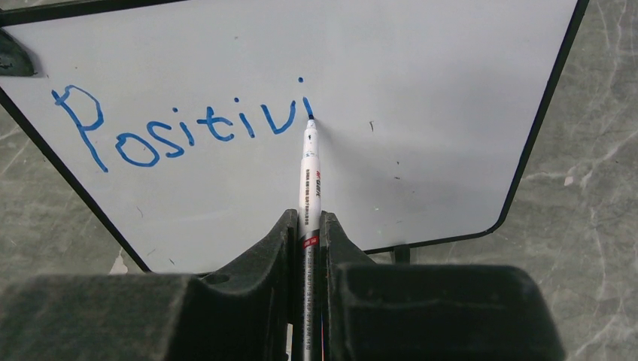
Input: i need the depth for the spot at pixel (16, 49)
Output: The camera is 14.9cm from the spot at pixel (16, 49).
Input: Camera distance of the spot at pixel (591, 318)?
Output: I'd say 29.1cm.
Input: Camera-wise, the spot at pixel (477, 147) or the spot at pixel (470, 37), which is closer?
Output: The spot at pixel (470, 37).
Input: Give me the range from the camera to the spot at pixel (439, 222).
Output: It's about 25.8cm away.
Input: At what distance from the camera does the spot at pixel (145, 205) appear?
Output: 21.9cm or so.
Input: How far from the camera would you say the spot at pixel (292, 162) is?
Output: The depth is 20.6cm.
